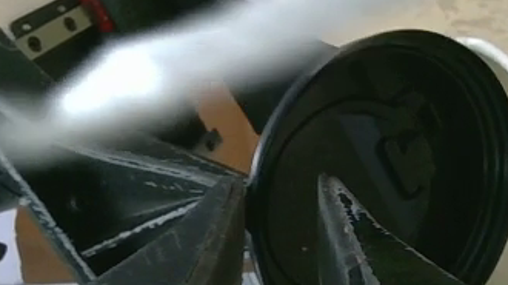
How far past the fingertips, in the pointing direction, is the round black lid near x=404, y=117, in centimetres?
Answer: Approx. 2.6 cm.
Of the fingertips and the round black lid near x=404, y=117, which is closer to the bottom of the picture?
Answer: The fingertips.
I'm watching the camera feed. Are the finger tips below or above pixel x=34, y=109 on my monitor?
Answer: Below.
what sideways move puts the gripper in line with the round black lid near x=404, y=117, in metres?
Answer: Right: 0.035 m.
